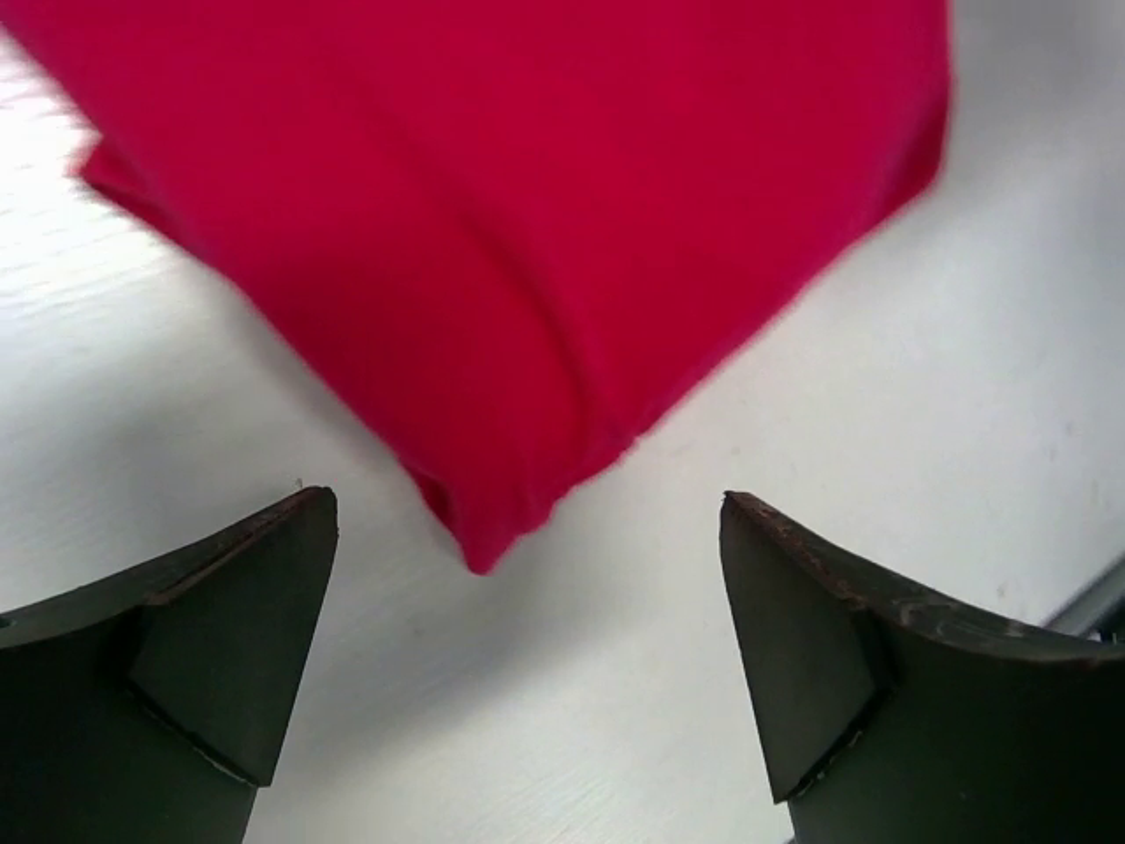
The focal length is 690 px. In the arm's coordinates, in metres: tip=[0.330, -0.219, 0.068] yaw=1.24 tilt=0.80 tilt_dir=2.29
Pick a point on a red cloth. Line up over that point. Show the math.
Red cloth: at (514, 215)
Spot straight below the gripper: (456, 460)
Gap right in the image ≈ 0.017 m
Gap up in the image ≈ 0.064 m
Image right, in the arm's axes = (cos(yaw), sin(yaw)) = (cos(1.24), sin(1.24)) = (0.325, 0.946)
Image up, in the arm's axes = (-sin(yaw), cos(yaw)) = (-0.946, 0.325)
Move = gap right × image right + gap up × image up = 0.017 × (0.325, 0.946) + 0.064 × (-0.946, 0.325) = (-0.055, 0.037) m
New position = tip + move = (0.330, -0.219) + (-0.055, 0.037) = (0.275, -0.182) m
Length of the move = √((-0.055)² + 0.037²) = 0.066 m
Lined up to begin with (within 0.02 m)? 0.066 ≥ 0.02, so no
